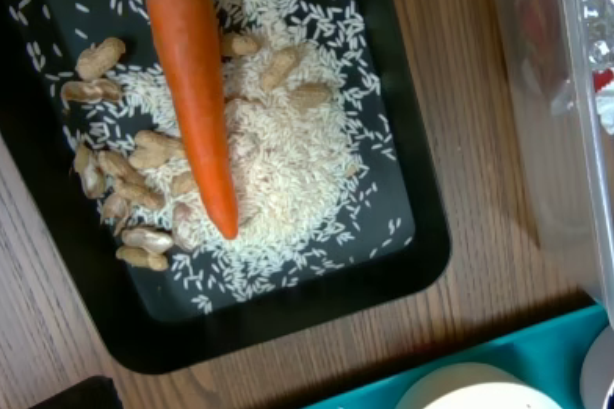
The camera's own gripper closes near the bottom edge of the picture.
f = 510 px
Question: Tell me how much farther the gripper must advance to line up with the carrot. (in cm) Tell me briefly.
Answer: 17.7 cm ahead.

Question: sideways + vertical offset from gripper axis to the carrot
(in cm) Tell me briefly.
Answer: I'd say 8.3 cm to the left and 6.2 cm up.

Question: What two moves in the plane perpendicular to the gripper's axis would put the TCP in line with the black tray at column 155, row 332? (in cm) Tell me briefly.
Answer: It's 12.0 cm to the left and 11.1 cm down.

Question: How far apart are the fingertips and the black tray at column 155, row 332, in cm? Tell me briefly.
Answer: Approximately 23.0 cm.

